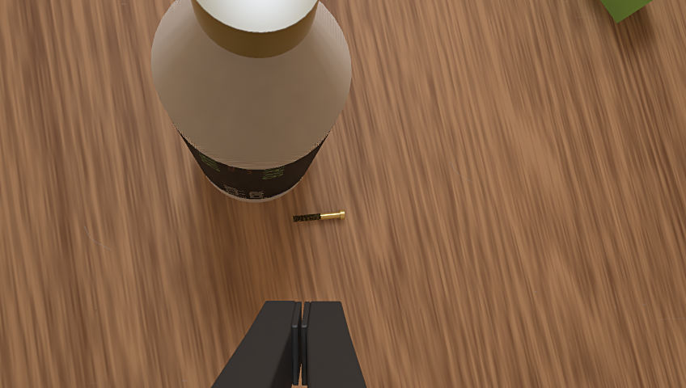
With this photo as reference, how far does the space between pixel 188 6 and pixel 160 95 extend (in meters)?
0.03

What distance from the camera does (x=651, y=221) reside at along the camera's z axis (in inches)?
11.89

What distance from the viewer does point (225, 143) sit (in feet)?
0.45

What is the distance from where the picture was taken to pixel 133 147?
24.6cm

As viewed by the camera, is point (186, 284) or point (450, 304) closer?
point (186, 284)

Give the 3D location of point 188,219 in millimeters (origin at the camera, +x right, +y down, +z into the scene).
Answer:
(-85, 14, 246)

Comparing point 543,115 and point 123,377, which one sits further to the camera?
point 543,115

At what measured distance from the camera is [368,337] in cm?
25.6

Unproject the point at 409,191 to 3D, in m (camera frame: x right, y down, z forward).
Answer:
(0.040, -0.002, 0.273)

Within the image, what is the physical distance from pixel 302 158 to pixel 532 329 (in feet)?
0.65

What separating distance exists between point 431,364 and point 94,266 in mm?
192

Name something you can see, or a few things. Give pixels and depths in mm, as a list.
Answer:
- bottle [253,93]: 122 mm
- bolt [319,216]: 256 mm

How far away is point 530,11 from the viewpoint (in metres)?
0.31

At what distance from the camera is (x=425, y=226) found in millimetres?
271

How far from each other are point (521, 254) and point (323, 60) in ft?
0.67

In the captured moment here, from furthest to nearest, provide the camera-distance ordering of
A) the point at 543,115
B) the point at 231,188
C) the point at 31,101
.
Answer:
1. the point at 543,115
2. the point at 31,101
3. the point at 231,188

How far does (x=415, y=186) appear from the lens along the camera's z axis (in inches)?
10.78

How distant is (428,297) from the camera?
10.46 inches
